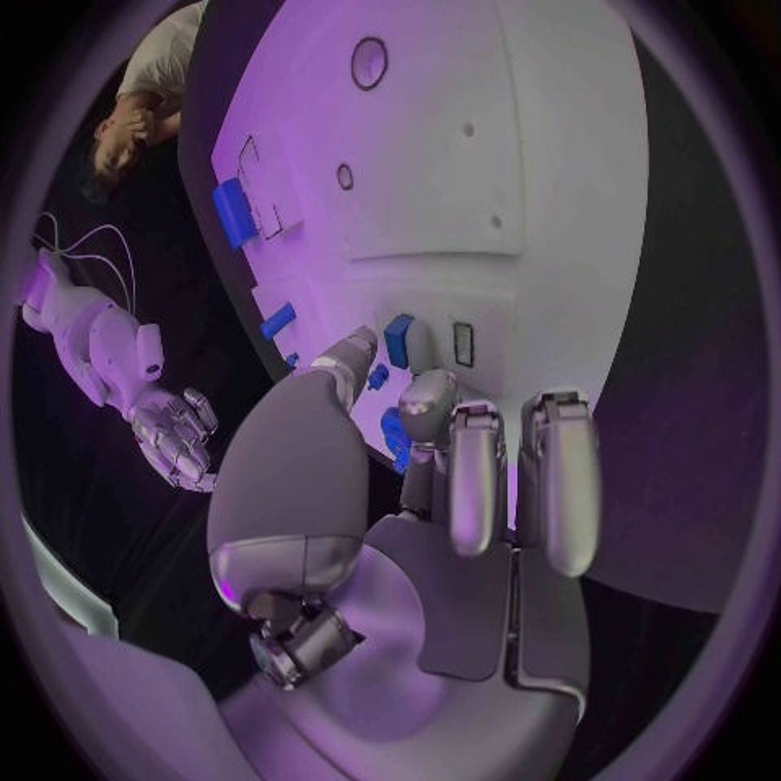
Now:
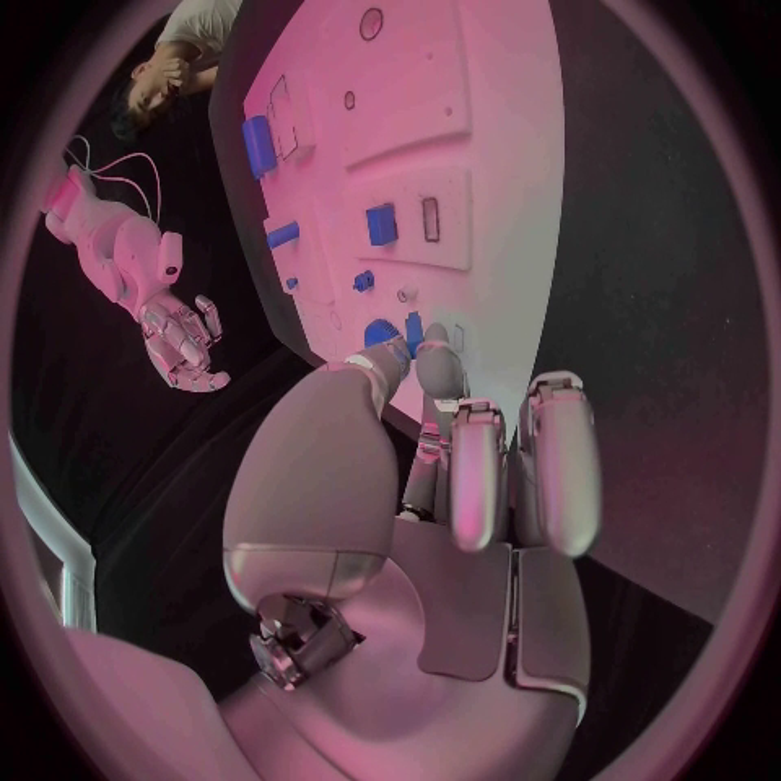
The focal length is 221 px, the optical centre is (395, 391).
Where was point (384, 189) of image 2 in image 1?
[404, 301]
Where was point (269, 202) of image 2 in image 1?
[255, 270]
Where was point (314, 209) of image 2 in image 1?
[311, 292]
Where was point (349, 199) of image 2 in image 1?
[355, 296]
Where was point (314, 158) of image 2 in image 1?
[305, 236]
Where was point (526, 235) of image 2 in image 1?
[570, 372]
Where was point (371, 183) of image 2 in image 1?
[385, 285]
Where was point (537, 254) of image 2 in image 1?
[579, 390]
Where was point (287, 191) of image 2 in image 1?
[274, 265]
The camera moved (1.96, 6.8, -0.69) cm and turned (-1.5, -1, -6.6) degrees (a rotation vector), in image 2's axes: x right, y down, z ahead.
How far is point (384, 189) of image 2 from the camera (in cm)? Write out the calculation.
Match in image 1: (404, 301)
Lens distortion: too large to triangulate
Estimated depth ≈ 13.1 cm
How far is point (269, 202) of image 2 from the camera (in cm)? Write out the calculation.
Match in image 1: (255, 270)
Lens distortion: too large to triangulate
Estimated depth ≈ 24.8 cm
